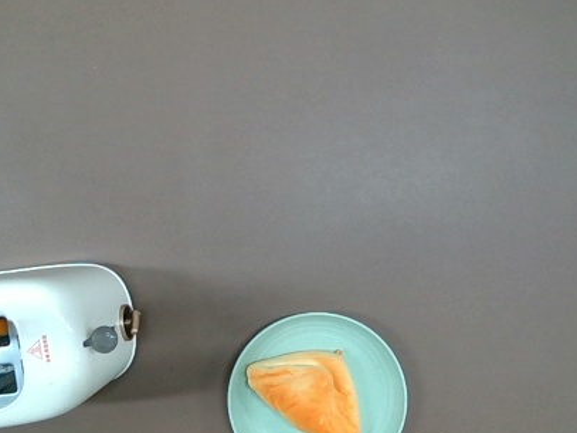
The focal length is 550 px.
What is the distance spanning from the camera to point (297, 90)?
2.056 feet

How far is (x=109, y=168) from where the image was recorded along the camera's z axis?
24.84 inches

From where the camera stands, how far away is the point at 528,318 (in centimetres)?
61.4

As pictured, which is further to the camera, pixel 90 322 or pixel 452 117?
pixel 452 117

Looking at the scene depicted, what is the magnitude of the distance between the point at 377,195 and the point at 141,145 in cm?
27.5

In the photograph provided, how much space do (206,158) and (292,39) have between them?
0.545 ft

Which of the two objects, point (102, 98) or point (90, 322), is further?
point (102, 98)

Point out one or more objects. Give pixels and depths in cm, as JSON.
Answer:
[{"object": "cream-white toaster", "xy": [70, 298], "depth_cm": 48.5}, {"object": "grey toaster button", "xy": [101, 340], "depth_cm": 47.9}, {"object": "green plate", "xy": [383, 419], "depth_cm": 60.5}, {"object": "pastry", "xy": [305, 398], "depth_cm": 57.2}]

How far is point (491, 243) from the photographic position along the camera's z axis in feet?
2.02

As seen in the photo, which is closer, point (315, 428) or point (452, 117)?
point (315, 428)

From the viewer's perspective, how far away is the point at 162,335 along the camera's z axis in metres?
0.62

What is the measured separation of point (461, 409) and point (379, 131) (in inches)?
13.11

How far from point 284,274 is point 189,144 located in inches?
7.23

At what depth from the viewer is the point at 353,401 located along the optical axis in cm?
59.6

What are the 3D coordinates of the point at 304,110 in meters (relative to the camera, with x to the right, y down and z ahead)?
(0.018, -0.119, 0.626)

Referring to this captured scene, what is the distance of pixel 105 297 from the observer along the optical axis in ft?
1.81

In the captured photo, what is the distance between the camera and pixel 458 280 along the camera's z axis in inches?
24.30

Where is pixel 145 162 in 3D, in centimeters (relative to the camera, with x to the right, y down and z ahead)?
(-16.3, -6.1, 63.0)
